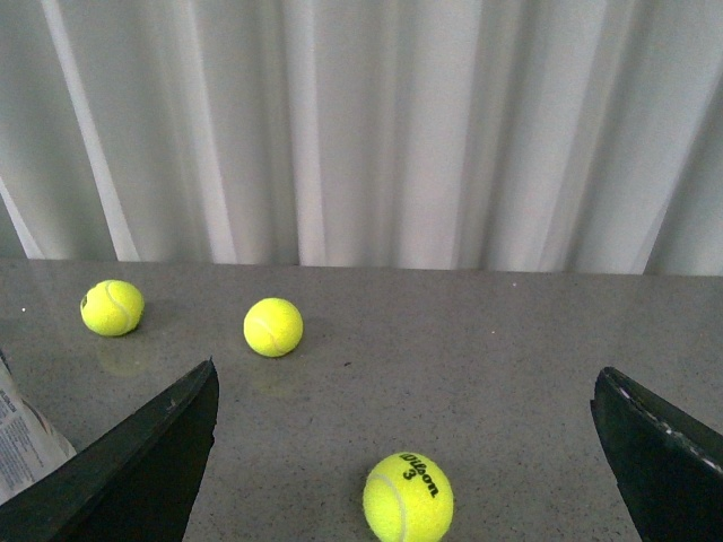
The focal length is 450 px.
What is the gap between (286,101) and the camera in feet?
1.983

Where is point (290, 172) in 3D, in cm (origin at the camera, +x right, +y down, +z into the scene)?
(-10.4, -15.2, 65.7)

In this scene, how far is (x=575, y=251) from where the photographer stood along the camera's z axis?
0.732 m

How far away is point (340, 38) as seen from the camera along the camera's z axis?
1.800 ft

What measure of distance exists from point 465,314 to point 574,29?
0.377 metres

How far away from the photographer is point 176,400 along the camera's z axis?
8.4 centimetres

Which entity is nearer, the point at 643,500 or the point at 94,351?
the point at 643,500

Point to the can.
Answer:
(24, 436)

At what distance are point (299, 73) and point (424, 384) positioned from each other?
41.0 centimetres

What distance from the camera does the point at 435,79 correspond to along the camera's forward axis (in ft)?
1.891

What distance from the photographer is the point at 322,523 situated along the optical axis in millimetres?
356

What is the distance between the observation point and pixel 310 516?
360 millimetres

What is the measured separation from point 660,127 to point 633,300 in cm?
24.3

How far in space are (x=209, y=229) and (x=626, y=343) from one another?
60.6cm

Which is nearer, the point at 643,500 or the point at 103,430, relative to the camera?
the point at 643,500

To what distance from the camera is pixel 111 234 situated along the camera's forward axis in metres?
0.688

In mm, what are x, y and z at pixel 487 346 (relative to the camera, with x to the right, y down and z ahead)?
(154, 86, 553)

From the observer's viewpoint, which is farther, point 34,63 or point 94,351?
point 34,63
